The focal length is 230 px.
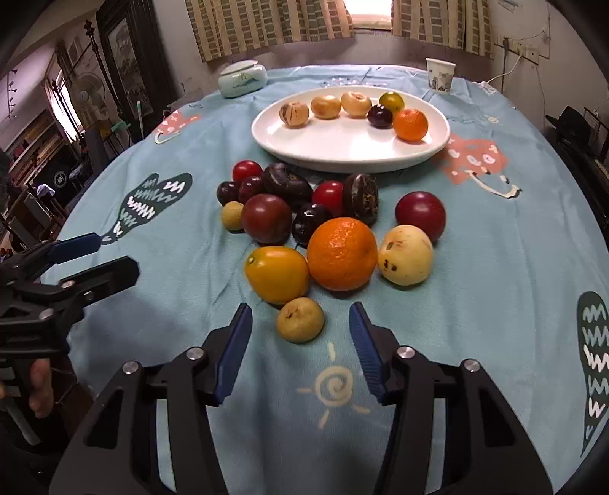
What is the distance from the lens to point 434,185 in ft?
0.665

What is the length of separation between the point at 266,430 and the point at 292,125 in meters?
0.335

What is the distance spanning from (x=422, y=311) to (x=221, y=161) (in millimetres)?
293

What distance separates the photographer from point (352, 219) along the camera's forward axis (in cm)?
14.2

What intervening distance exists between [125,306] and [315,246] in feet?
0.619

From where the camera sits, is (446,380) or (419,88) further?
(419,88)

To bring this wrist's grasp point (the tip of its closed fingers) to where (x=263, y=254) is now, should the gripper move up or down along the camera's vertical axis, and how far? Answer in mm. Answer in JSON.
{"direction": "up", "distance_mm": 33}

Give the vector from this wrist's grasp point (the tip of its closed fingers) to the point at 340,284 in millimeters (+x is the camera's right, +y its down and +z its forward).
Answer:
(21, -16, 6)

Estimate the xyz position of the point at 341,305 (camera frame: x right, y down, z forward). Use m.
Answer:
(0.027, 0.037, 0.149)

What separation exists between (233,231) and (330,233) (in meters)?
0.104

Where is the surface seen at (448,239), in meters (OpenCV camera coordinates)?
(0.120, -0.008, 0.164)

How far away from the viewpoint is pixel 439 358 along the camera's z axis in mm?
114

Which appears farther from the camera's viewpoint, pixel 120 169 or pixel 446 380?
pixel 120 169

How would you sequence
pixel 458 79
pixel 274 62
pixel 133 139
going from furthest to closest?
pixel 133 139 > pixel 274 62 > pixel 458 79

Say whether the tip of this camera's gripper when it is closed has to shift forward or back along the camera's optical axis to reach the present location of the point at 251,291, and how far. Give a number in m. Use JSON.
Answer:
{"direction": "forward", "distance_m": 0.035}

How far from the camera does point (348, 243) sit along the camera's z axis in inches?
5.14

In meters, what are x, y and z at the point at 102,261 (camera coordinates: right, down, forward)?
(-0.255, 0.015, 0.220)

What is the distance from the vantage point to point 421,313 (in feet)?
0.444

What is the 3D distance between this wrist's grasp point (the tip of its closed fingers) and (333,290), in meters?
0.035

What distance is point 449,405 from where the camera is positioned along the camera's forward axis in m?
0.058

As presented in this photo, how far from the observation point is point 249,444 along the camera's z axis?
0.098m

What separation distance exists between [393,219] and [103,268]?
0.209 meters

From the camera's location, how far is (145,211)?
0.851 ft

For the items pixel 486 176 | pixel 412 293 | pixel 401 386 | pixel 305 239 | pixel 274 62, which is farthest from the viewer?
pixel 274 62

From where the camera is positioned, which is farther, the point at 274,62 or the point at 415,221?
the point at 274,62

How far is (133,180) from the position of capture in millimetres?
325

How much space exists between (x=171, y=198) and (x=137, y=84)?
1682mm
